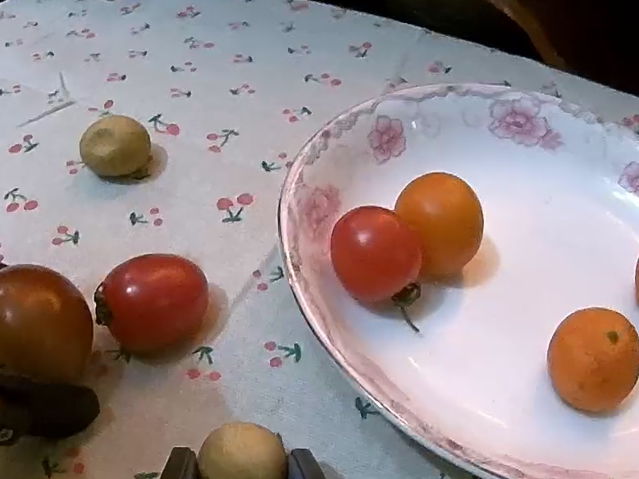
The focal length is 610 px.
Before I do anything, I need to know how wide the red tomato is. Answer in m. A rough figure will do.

0.03 m

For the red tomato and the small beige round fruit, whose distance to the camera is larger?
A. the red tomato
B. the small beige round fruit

A

